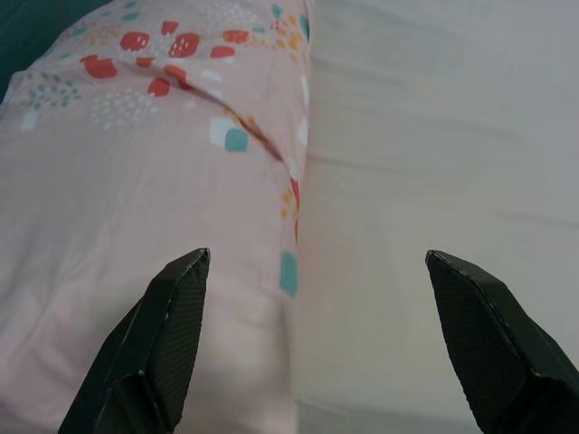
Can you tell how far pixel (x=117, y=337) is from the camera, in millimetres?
Approx. 75 mm
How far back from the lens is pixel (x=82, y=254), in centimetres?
Approx. 24.3 cm
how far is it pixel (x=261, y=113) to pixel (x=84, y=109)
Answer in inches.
Approx. 6.5 in
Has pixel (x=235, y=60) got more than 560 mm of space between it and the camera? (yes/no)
No
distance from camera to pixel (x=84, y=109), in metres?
Approx. 0.342 m
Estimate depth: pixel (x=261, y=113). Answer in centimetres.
Approx. 34.8 cm
